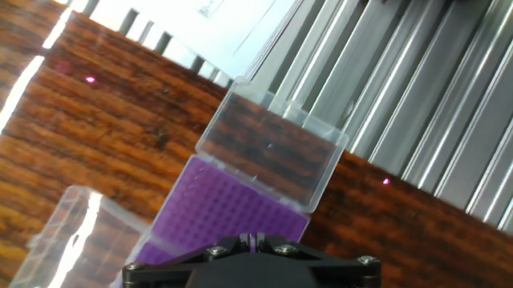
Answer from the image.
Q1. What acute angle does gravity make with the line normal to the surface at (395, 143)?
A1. 0 degrees.

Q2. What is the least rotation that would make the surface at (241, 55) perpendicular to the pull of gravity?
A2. 1 degree.

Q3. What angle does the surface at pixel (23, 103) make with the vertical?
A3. 90 degrees.

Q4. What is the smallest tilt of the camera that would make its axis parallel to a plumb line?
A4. 3 degrees.

